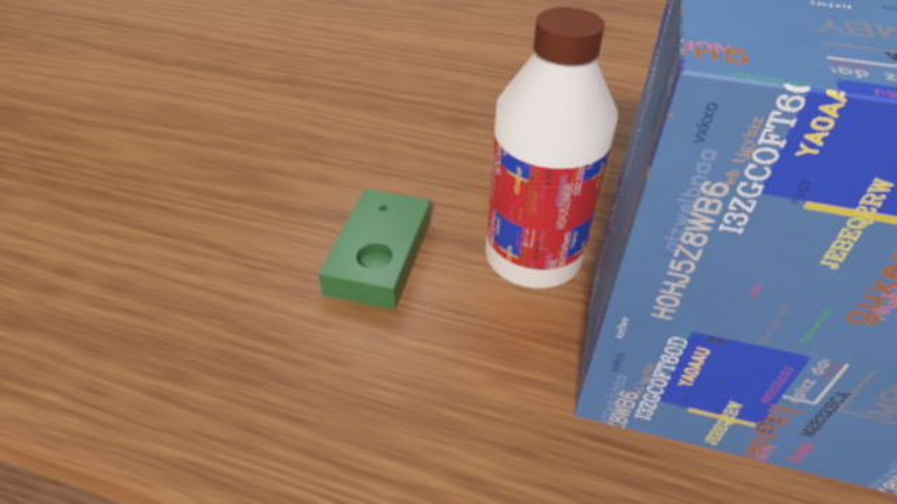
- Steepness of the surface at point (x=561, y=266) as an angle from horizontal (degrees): 89
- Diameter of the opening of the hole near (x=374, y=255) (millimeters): 20
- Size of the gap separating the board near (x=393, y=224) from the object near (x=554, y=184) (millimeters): 38
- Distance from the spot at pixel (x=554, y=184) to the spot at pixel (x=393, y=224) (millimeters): 107
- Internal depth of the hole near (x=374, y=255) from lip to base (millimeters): 8
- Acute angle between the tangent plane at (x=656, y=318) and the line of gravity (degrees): 0
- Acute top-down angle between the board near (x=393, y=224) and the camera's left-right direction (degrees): 76
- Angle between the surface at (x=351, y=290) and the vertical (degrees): 0
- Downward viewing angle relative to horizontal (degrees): 45
